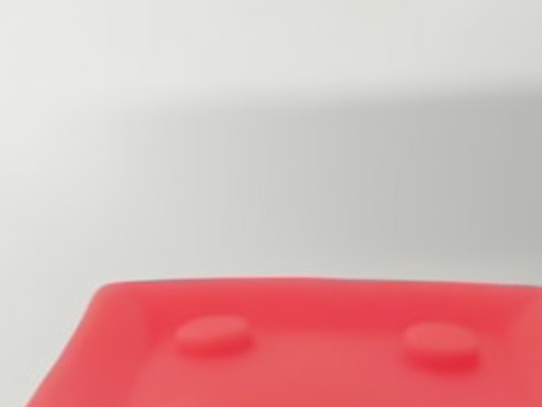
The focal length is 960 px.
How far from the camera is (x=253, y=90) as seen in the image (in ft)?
0.763

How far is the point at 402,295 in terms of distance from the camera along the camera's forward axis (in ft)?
0.353

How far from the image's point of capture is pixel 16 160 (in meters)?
0.241

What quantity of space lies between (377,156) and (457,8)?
1.53 inches

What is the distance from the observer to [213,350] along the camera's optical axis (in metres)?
0.097

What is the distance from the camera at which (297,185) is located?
9.31 inches

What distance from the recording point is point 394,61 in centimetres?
22.8

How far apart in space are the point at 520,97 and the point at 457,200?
2.8 centimetres

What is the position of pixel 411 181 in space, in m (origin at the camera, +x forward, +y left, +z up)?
(0.234, -0.034, 0.005)

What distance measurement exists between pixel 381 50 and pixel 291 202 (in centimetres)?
4.2

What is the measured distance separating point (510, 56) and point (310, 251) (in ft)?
0.220

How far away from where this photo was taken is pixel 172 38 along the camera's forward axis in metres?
0.232

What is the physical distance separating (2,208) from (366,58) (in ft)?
0.315

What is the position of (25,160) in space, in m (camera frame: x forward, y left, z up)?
(0.241, 0.059, 0.010)

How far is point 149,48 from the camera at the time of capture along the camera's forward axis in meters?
0.232

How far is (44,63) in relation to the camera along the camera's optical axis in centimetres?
23.5

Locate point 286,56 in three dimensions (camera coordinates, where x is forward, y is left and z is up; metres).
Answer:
(0.230, -0.004, 0.034)
